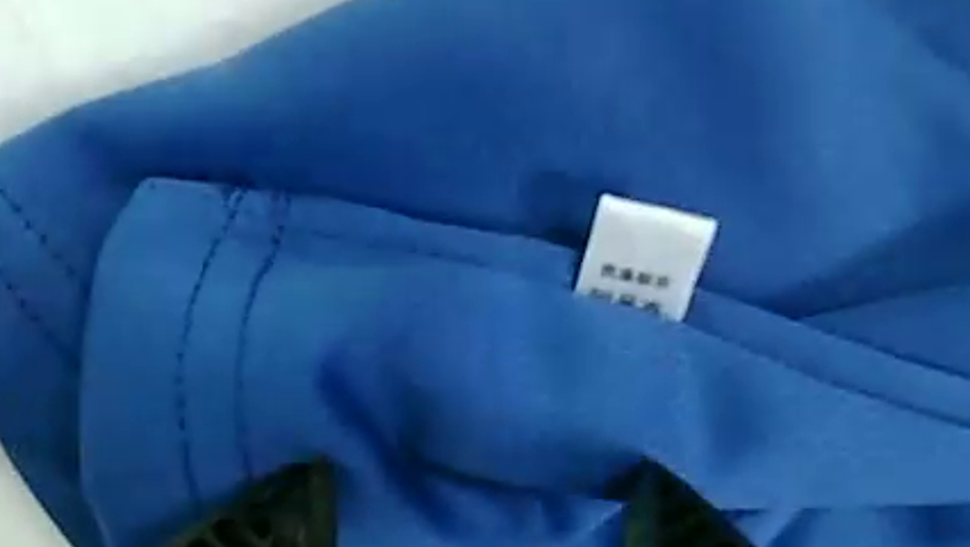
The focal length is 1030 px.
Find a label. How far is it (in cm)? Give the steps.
Pixel: (647, 256)
Endpoints: (588, 240), (700, 271)
Size in the image = √((700 - 588)² + (271 - 240)²) = 116 px
Real size ≈ 1.5 cm
Distance = focal length · real size / size in the image = 1030 · 1.5 / 116 = 13.3 cm
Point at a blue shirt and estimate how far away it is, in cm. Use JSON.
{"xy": [841, 80], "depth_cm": 12.8}
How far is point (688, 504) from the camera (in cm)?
11.9
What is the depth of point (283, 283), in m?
0.13
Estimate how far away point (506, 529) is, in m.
0.14
